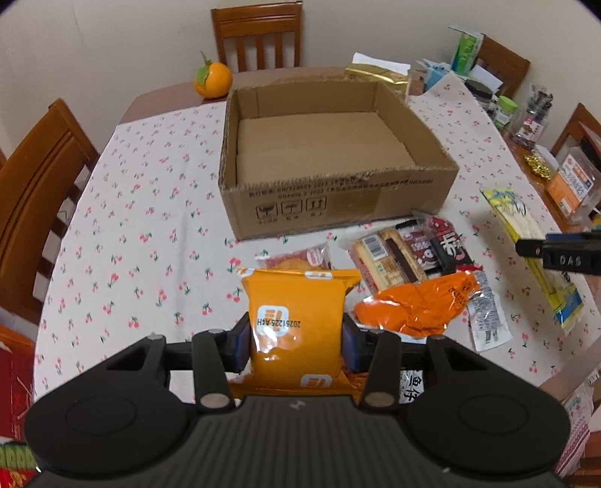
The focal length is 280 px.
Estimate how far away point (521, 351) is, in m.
0.219
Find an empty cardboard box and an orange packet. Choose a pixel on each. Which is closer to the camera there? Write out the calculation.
Empty cardboard box: pixel (331, 210), depth ≈ 27.9 cm
Orange packet: pixel (296, 319), depth ≈ 12.5 cm
Comparison: 12.5 < 27.9
Closer: orange packet
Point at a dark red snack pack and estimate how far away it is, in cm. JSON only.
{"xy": [443, 244], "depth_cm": 26.9}
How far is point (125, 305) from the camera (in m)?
0.253
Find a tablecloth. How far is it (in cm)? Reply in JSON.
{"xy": [131, 225], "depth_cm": 31.3}
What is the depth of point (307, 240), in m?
0.300
